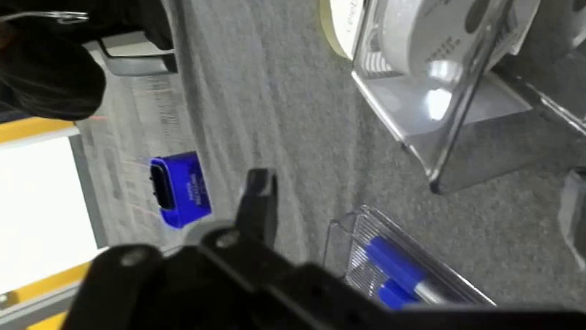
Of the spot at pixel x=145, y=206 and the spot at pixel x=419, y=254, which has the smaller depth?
spot at pixel x=419, y=254
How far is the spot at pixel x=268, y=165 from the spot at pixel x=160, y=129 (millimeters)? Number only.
3118
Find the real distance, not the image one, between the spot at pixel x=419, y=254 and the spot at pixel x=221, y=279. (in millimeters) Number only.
294
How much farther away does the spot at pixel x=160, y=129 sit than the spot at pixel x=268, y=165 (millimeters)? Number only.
2995
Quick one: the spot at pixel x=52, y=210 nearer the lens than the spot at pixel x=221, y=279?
No.
